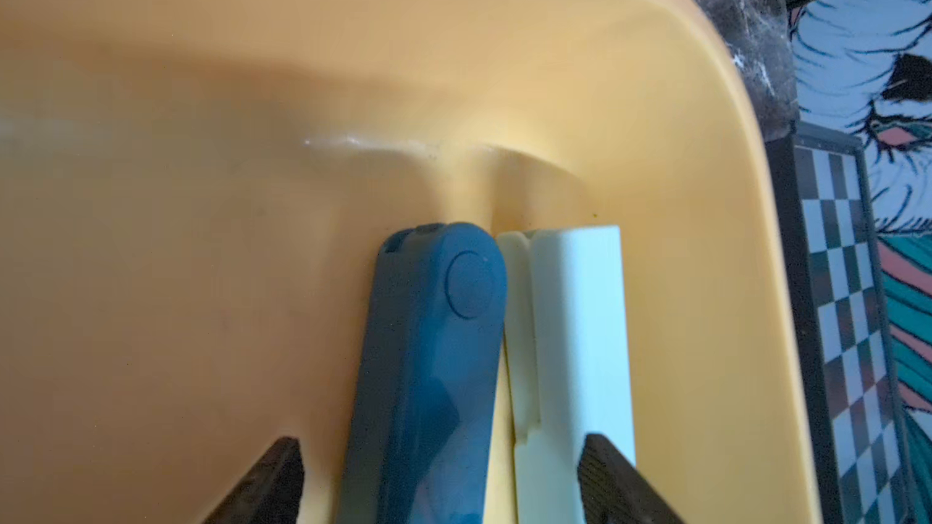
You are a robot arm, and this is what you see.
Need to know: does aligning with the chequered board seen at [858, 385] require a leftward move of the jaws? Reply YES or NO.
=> NO
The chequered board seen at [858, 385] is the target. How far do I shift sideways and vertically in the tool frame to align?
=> The sideways and vertical offset from the gripper's axis to the chequered board seen at [858, 385] is 24.8 centimeters right and 10.4 centimeters down.
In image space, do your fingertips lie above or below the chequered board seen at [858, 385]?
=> In the frame, the fingertips are below the chequered board seen at [858, 385].
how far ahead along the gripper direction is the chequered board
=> The axial distance from the jaws to the chequered board is 11.5 centimeters.
